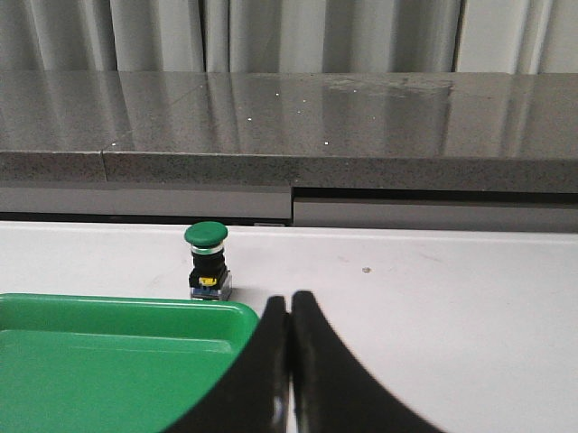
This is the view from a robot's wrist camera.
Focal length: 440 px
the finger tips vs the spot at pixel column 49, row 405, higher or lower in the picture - higher
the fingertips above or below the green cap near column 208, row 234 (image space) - below
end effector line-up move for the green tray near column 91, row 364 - left 0.158 metres, down 0.171 metres
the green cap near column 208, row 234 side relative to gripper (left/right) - left
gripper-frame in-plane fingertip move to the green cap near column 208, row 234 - left 0.073 metres, down 0.088 metres
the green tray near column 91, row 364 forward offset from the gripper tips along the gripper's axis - 0.188 metres
